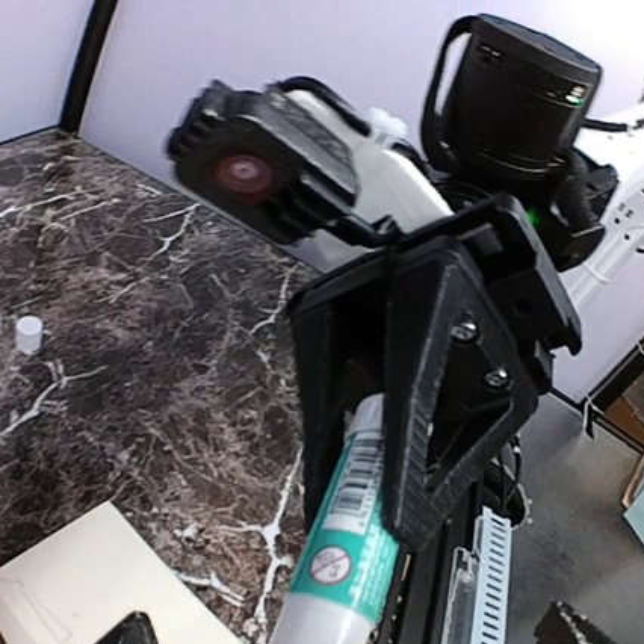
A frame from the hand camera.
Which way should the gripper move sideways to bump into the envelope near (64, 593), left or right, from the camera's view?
left

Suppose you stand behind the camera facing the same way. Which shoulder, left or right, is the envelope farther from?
right

